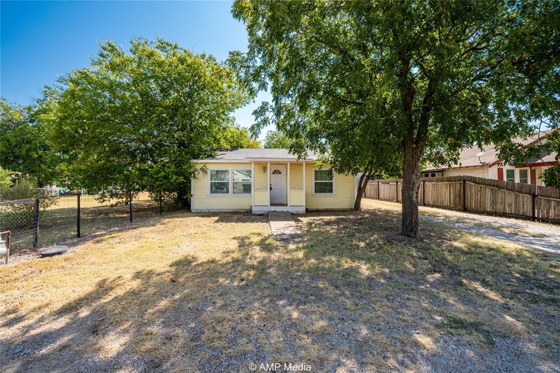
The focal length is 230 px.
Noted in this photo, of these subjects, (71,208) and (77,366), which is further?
(71,208)

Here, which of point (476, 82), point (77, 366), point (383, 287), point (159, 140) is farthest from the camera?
point (159, 140)

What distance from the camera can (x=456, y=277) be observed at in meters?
4.08

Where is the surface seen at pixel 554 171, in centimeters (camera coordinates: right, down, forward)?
(451, -25, 375)

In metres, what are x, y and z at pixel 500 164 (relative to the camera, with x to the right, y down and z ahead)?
(4.98, -0.50, 5.14)

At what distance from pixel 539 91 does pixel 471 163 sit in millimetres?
13411

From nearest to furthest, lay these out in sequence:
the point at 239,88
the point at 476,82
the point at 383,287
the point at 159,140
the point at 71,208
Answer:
the point at 383,287 < the point at 476,82 < the point at 239,88 < the point at 159,140 < the point at 71,208

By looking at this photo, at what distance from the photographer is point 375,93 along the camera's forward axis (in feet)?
17.8

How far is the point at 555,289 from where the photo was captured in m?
3.65

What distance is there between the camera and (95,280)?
396 cm

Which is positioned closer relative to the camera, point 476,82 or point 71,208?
point 476,82

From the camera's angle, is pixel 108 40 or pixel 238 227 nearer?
pixel 238 227

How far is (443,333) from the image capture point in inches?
99.8

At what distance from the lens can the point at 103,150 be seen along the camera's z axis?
1170cm

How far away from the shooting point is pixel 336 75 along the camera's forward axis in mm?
5754

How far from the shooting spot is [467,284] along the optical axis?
3.82 meters

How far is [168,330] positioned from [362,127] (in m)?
5.28

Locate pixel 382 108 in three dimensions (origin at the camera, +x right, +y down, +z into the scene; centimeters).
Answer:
(255, -193, 566)

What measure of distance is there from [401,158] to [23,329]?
10976 mm

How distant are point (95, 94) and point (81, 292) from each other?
11271 millimetres

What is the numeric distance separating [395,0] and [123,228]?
410 inches

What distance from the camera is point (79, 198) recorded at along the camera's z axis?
23.9 feet

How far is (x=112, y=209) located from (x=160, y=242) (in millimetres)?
10232
